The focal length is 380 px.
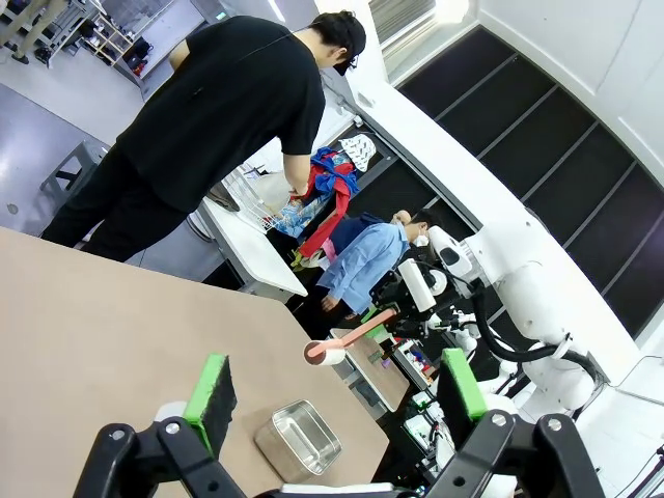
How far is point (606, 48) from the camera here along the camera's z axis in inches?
105.34

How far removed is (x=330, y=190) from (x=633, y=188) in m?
3.857

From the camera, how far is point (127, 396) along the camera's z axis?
39.5 centimetres

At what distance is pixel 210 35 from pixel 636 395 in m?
4.261

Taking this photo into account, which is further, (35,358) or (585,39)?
(585,39)

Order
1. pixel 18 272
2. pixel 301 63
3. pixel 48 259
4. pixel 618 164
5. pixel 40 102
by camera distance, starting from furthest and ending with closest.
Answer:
pixel 618 164, pixel 40 102, pixel 301 63, pixel 48 259, pixel 18 272

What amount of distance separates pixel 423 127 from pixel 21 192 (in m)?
4.190

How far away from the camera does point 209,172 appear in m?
1.174

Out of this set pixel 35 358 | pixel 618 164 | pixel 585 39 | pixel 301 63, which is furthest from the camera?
pixel 618 164

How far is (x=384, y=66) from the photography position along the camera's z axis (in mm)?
4279

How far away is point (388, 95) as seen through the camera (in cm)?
456.7

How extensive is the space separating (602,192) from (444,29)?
117.00 inches

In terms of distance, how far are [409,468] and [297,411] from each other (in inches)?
58.84

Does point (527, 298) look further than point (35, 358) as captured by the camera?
Yes

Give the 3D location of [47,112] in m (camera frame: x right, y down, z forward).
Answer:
(-2.358, -1.186, 2.350)

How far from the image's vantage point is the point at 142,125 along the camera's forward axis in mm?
1088

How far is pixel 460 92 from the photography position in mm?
4306

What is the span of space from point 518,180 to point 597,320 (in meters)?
1.842

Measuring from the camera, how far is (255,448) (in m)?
0.534

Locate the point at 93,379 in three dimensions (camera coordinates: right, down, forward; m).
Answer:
(-0.278, 0.146, 0.366)

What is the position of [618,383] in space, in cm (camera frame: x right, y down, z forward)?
(319.8, 142.2, 314.2)

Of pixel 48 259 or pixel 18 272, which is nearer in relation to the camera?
pixel 18 272

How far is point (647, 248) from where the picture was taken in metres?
3.327
